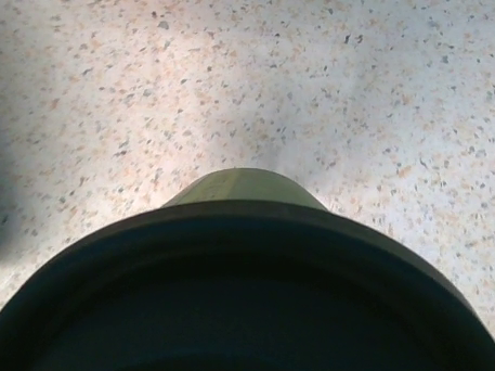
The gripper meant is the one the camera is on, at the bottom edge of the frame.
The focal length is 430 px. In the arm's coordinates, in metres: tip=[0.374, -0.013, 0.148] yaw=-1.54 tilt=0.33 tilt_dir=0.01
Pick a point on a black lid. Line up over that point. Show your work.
Black lid: at (236, 315)
Going straight down, the gripper lands at: (229, 228)
Error right in the image ≈ 0.000 m
Error up in the image ≈ 0.025 m (measured in the arm's xy plane; from this camera angle, the point appears below the landing spot)
Image right, in the arm's axes = (cos(yaw), sin(yaw)) = (cos(-1.54), sin(-1.54)) = (0.031, -1.000)
Image up, in the arm's axes = (-sin(yaw), cos(yaw)) = (1.000, 0.031)
Move = error right · image right + error up · image up = 0.000 · (0.031, -1.000) + 0.025 · (1.000, 0.031) = (0.025, 0.001) m
Goal = tip + move = (0.374, -0.013) + (0.025, 0.001) = (0.399, -0.012) m
Distance to move = √(0.025² + 0.001²) = 0.025 m
Lined up before moving (within 0.02 m)? 0.025 ≥ 0.02, so no
